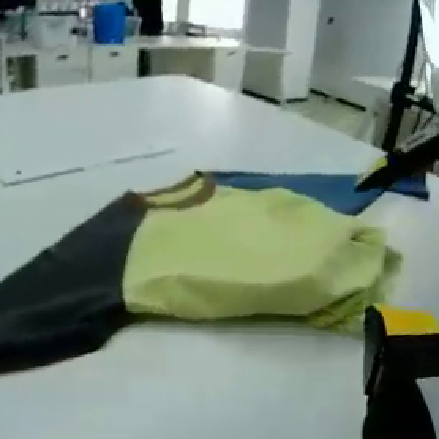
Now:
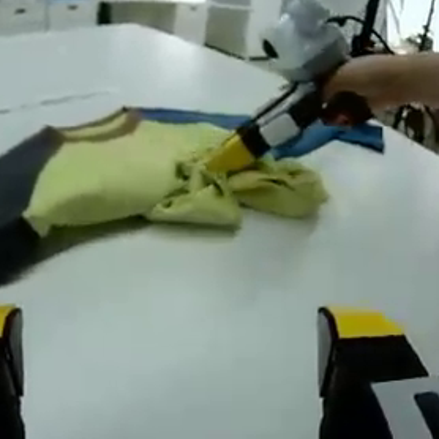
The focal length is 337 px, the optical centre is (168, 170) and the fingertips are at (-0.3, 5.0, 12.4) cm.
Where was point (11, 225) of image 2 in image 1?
[106, 294]
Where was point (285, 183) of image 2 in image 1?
[351, 244]
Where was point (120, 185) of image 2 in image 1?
[209, 257]
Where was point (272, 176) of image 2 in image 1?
[340, 237]
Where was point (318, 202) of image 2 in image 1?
[379, 259]
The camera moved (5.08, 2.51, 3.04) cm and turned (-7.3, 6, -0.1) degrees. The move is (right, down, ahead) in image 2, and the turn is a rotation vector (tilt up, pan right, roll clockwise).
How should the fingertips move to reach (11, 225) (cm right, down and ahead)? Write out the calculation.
Match in image 1: (106, 294)
Lens distortion: too large to triangulate
Estimated depth ≈ 23.2 cm
Right of the camera ≈ -11.8 cm
Down from the camera ≈ 4.1 cm
Offset = (right, down, depth) - fingertips = (-11.8, 4.1, 23.2) - (-0.3, 5.0, 12.4) = (-11.5, -0.9, 10.8) cm
Between the fingers? no
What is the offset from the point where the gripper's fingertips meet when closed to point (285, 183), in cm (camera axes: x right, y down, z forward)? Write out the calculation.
Match in image 1: (351, 244)
Lens distortion: too large to triangulate
Estimated depth ≈ 30.4 cm
Right of the camera ≈ 11.0 cm
Down from the camera ≈ 1.2 cm
Offset = (right, down, depth) - fingertips = (11.0, 1.2, 30.4) - (-0.3, 5.0, 12.4) = (11.3, -3.8, 18.0) cm
Between the fingers? no
